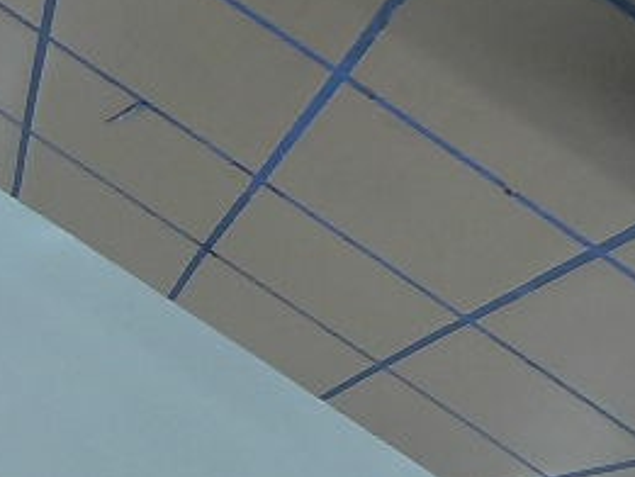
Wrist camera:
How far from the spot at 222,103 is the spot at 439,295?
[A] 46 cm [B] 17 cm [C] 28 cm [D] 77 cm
[C]
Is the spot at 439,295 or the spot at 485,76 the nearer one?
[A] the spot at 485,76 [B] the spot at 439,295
[A]
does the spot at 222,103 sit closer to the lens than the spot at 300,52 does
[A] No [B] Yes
[A]
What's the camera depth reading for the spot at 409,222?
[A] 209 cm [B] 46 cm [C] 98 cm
[C]
